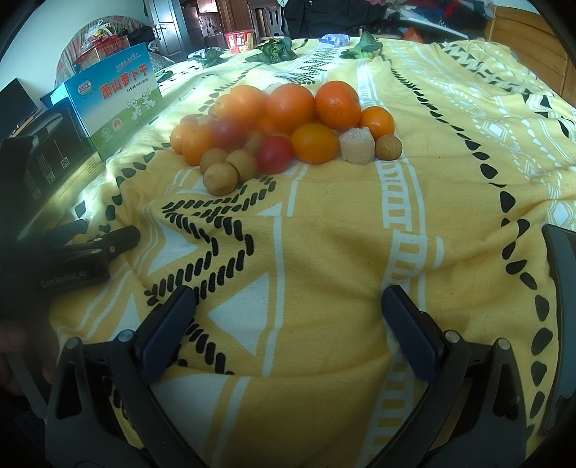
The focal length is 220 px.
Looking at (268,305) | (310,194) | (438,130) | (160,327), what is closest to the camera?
(160,327)

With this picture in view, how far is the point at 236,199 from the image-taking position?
0.15 meters

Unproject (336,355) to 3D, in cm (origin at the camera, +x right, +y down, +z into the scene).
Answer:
(2.2, 5.2, 7.9)

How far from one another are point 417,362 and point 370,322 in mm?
31

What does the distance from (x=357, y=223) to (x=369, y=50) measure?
22.69 inches

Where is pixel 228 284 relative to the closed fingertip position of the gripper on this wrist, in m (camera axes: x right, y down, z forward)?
(-0.029, -0.009, -0.024)

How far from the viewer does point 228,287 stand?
0.10 meters

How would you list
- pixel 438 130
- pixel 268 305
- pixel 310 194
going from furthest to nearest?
pixel 438 130
pixel 310 194
pixel 268 305

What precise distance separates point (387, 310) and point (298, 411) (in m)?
0.06

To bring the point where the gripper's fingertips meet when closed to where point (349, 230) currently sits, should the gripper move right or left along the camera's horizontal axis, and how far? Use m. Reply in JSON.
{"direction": "right", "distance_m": 0.030}

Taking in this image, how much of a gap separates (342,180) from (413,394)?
0.13 meters

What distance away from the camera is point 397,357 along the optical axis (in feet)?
0.25

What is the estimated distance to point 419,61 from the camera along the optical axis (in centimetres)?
43.6

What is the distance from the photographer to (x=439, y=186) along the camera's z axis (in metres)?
0.12

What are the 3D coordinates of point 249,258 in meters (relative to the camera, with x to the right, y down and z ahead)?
(-0.017, 0.014, 0.105)

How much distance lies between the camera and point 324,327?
8.8 centimetres

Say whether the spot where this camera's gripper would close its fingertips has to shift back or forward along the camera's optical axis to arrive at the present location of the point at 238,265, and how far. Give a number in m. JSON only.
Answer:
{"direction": "back", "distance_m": 0.022}

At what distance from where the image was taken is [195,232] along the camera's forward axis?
4.57 inches

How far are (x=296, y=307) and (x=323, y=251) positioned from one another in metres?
0.03

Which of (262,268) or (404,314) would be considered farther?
(262,268)

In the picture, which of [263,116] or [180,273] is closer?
[180,273]

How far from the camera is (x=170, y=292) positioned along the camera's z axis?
10.8cm

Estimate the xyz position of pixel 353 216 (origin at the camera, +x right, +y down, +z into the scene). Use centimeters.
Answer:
(3.9, -0.7, 12.0)

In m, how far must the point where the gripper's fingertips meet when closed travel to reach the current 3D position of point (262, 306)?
0.03

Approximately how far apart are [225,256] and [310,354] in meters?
0.06

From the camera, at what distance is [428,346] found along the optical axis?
59 millimetres

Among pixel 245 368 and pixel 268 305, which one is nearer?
pixel 245 368
